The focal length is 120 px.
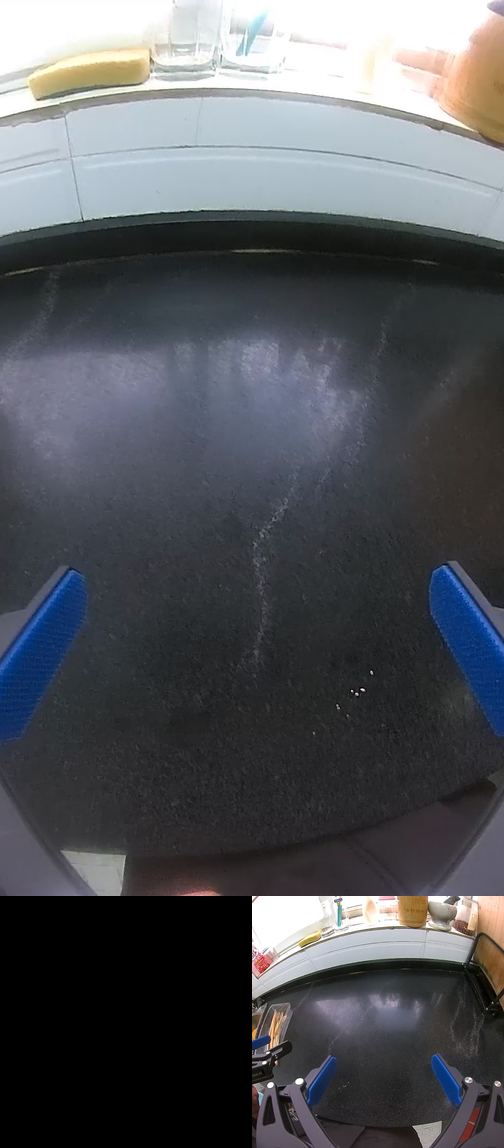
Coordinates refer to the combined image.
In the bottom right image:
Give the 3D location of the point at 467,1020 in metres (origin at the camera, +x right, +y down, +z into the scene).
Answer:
(0.283, -0.006, 0.300)

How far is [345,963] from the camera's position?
0.426 m

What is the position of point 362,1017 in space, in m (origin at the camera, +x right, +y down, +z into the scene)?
(-0.046, -0.013, 0.352)

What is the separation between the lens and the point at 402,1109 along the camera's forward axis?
0.743ft

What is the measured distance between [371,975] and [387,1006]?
0.161m

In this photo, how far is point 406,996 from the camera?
14.47 inches

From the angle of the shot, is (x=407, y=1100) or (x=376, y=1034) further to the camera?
(x=376, y=1034)

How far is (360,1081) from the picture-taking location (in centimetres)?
27.1

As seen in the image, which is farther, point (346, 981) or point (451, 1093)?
point (346, 981)

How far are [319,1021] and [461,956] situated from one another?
1.949 feet

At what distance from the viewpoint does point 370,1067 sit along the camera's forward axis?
11.25 inches

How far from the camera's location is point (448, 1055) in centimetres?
26.7

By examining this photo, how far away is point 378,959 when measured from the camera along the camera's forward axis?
1.344 feet

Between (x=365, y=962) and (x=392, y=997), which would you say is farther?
(x=365, y=962)

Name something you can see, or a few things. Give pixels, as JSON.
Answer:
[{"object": "black wire rack", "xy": [489, 997]}, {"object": "bamboo holder", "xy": [412, 910]}, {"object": "stone mortar", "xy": [441, 912]}]

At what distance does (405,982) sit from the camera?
39.5cm

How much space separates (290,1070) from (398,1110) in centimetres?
36.8

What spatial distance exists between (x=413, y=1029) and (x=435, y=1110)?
0.760 ft
